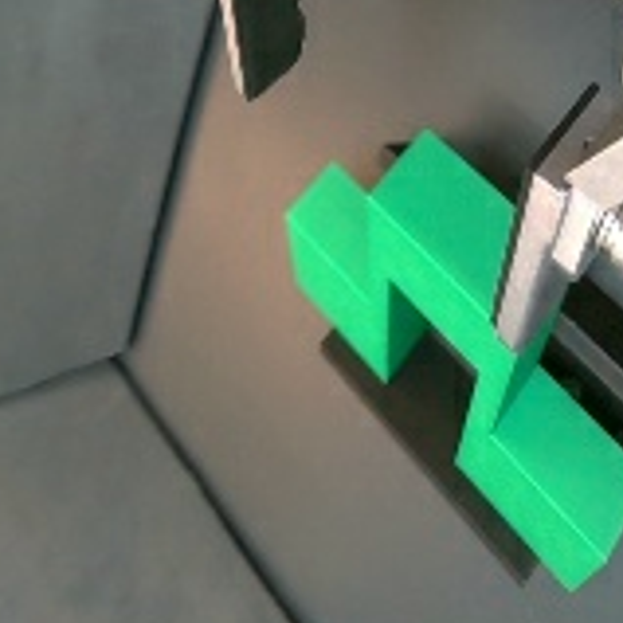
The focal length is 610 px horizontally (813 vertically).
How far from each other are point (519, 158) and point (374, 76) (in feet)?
0.259

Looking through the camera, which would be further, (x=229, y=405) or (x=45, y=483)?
(x=45, y=483)

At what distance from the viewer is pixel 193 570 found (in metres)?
0.397

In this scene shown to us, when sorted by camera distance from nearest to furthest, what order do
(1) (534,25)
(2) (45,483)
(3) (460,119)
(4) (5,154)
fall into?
(1) (534,25) < (3) (460,119) < (4) (5,154) < (2) (45,483)

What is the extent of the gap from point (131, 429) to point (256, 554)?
0.113 meters

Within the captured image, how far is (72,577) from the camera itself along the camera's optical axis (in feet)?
1.337

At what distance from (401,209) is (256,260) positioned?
0.177 m

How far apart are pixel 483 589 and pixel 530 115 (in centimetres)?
17.3

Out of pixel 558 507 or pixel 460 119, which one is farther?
pixel 460 119

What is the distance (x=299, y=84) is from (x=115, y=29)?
0.110 metres

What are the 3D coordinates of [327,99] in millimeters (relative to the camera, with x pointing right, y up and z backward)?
(8, 82, -315)

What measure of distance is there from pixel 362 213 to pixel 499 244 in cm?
8.5

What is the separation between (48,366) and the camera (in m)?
0.442

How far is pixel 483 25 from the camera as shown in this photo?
0.260 metres

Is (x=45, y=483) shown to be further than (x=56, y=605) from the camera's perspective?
Yes

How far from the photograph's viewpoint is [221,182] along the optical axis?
36.9 centimetres

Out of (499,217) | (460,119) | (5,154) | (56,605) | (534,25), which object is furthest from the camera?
(56,605)

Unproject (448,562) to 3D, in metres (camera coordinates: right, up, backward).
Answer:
(0.071, -0.097, -0.310)

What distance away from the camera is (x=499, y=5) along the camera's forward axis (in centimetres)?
25.5

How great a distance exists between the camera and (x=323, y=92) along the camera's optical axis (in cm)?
31.6

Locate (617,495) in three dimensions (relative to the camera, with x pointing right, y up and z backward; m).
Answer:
(0.109, -0.049, -0.211)

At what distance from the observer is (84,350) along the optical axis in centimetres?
43.8

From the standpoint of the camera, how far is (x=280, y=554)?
385 millimetres
